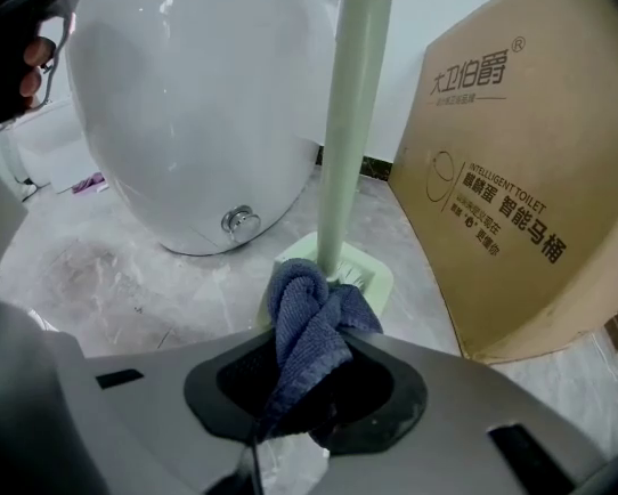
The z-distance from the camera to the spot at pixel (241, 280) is 239 mm.
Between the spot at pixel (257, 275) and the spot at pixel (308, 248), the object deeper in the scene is the spot at pixel (257, 275).
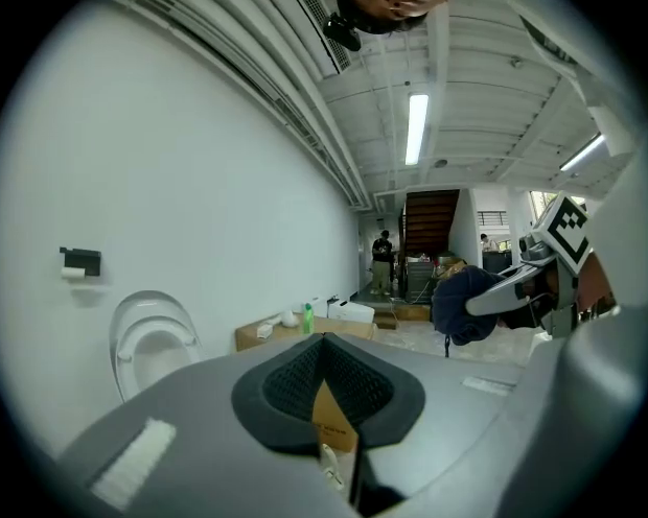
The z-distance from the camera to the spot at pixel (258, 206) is 1092 mm.
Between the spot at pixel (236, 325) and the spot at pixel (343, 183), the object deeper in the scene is the spot at pixel (343, 183).
